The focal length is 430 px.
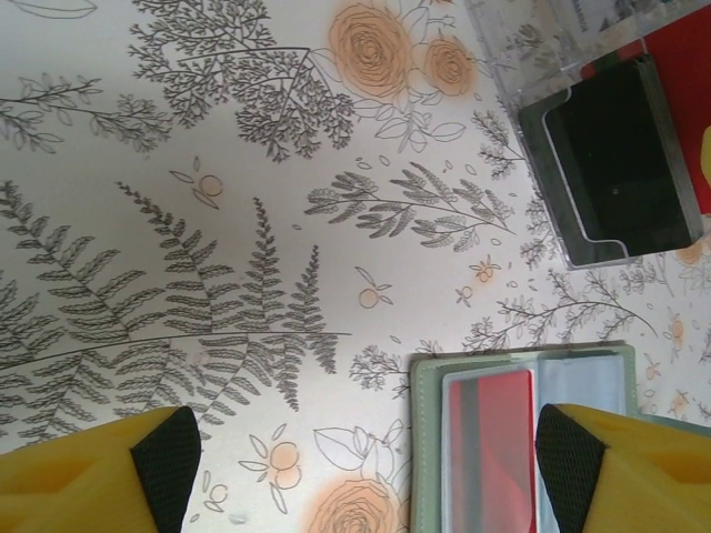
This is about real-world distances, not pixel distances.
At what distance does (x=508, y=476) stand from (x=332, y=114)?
17.8 centimetres

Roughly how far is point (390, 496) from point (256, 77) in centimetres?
17.3

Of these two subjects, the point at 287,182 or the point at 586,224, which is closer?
the point at 287,182

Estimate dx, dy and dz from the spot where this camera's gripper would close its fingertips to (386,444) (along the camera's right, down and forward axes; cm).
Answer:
(0.9, 3.8, 8.3)

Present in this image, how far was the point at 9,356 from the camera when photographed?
4.75 inches

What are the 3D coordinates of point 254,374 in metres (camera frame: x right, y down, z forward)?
(-0.037, 0.038, 0.153)

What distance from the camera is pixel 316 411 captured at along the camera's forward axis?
0.535ft

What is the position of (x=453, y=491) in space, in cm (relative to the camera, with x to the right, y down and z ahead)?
(4.0, 9.4, 18.1)

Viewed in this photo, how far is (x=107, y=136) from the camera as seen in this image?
13.4cm

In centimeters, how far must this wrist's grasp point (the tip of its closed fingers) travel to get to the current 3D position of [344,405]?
7.8

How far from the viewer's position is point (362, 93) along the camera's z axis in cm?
17.9

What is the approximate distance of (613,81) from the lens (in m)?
0.18

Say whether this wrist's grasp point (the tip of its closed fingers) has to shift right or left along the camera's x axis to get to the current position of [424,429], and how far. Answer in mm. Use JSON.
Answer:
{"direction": "right", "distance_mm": 25}

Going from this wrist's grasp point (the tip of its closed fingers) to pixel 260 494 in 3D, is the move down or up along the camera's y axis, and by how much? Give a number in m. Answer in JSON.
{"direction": "down", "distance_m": 0.046}

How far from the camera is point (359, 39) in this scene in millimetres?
179

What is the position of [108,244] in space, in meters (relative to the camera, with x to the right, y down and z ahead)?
(-0.078, -0.007, 0.133)

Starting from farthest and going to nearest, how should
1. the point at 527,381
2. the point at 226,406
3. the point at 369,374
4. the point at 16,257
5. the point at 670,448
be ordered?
1. the point at 527,381
2. the point at 369,374
3. the point at 226,406
4. the point at 16,257
5. the point at 670,448

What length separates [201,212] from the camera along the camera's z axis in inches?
5.78

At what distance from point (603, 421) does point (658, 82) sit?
0.17m

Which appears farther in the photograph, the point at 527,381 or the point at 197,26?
the point at 527,381

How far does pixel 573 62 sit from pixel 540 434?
208 mm

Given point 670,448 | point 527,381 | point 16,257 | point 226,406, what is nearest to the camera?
point 670,448

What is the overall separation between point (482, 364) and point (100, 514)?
16.6 cm

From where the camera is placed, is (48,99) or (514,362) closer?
(48,99)

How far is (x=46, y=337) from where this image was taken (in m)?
0.12

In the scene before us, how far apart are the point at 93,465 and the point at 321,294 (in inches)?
4.12

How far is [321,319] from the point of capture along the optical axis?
166 mm
